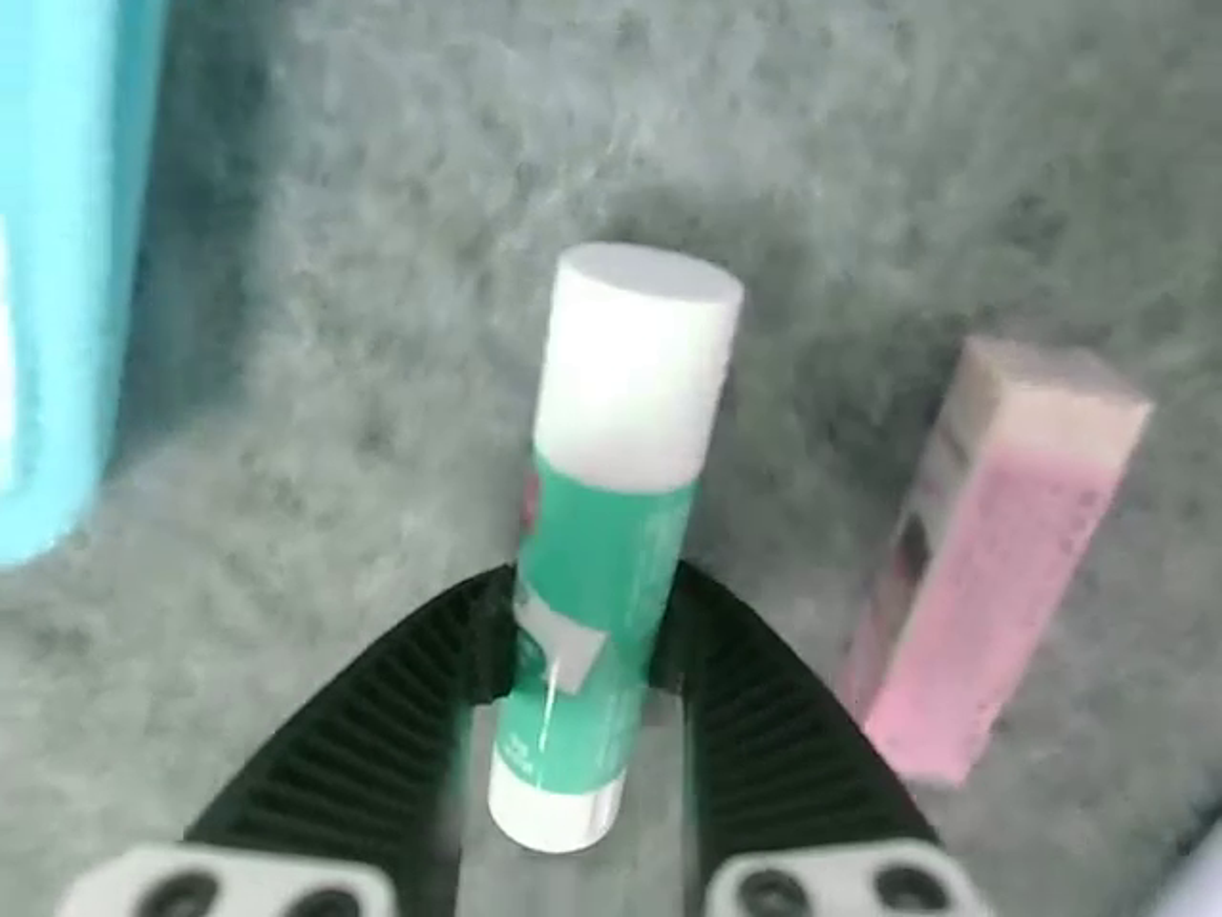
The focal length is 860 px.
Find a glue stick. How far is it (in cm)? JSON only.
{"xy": [642, 323], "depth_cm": 8.6}
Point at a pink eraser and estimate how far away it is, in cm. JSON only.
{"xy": [1037, 430], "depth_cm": 9.6}
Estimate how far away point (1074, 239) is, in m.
0.102
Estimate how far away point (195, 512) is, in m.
0.125
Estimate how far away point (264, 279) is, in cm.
10.9
